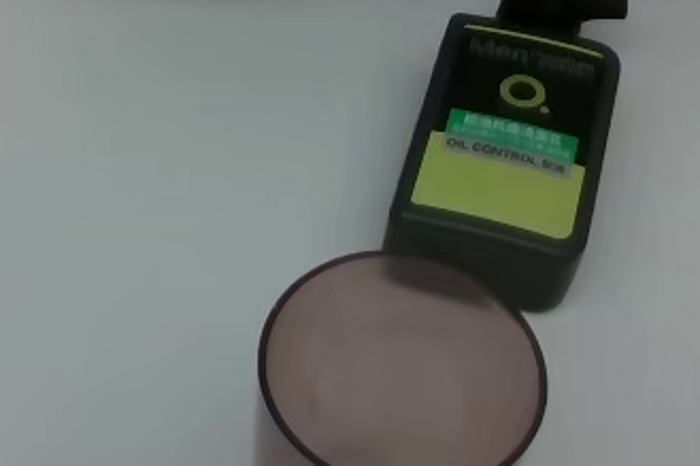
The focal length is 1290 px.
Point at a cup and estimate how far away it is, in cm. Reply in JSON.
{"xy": [403, 377], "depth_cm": 36.1}
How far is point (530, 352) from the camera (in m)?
0.311
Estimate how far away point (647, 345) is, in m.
0.437
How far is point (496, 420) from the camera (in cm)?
32.6
